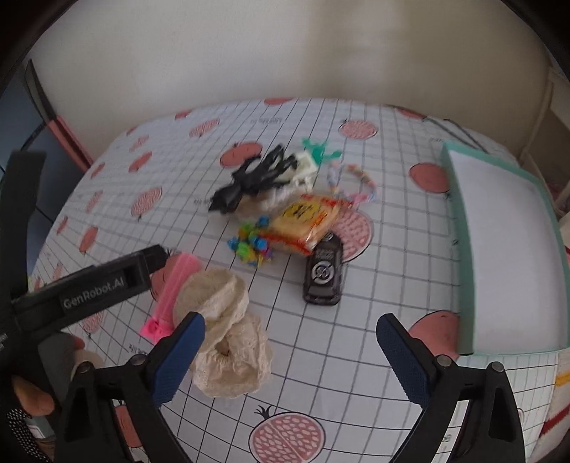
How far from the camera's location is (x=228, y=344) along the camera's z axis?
0.470 feet

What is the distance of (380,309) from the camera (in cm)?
16.1

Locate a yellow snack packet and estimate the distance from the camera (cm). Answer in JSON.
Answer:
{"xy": [306, 220], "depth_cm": 16.9}

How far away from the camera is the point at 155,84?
1.274 feet

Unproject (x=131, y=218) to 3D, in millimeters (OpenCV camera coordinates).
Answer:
(-228, -43, 252)

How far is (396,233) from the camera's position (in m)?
0.194

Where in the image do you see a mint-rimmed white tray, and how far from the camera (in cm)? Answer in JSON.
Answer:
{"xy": [463, 228], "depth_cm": 16.6}

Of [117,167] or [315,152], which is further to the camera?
[117,167]

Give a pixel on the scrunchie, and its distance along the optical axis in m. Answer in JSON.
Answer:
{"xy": [228, 331], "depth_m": 0.143}

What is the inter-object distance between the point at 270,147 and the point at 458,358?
325 mm

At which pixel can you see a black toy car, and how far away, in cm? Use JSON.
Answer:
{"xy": [324, 274], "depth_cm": 16.0}

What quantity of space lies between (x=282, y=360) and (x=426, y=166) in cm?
27.7

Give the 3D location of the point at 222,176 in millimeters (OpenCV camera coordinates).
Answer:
(-88, -94, 263)

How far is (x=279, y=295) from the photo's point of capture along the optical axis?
0.178 metres

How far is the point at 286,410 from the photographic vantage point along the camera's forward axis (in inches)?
5.20

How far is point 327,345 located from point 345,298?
41mm

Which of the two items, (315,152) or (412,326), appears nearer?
(412,326)

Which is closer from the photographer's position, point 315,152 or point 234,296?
point 234,296

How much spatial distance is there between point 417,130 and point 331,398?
1.227 feet

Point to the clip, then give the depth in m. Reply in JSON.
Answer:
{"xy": [175, 288], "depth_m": 0.185}

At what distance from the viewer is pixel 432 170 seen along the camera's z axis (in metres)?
0.228

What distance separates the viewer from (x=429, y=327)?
0.144 m
